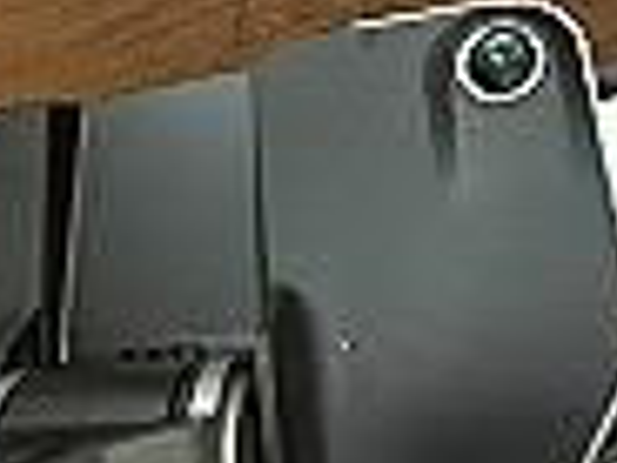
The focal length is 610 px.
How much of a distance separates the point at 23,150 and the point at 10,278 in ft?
0.37

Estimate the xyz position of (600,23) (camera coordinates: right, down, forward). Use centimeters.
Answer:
(29.0, -20.9, 64.8)

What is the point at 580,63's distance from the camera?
41.9 centimetres

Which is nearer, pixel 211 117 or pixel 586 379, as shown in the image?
pixel 586 379

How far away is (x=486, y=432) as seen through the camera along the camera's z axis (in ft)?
1.29

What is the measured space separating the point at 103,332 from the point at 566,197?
353 millimetres

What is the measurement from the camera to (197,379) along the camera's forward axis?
13.37 inches

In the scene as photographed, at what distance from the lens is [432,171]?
42.9 cm

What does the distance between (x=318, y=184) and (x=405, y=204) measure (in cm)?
6.3

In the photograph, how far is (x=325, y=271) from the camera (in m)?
0.42

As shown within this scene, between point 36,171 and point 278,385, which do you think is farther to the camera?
point 36,171

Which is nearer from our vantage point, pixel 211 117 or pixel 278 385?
pixel 278 385

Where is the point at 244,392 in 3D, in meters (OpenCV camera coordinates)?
(-0.037, 0.094, 0.349)

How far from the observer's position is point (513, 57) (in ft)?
1.38

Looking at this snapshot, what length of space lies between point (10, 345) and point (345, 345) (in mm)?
275

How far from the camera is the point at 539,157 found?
0.42 metres

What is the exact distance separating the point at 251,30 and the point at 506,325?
49.9 centimetres

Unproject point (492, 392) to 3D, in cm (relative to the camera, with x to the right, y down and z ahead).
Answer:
(11.6, 10.3, 39.6)

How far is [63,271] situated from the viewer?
0.50 metres

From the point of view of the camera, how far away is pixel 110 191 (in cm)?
51.8

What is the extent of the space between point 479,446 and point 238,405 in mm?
162
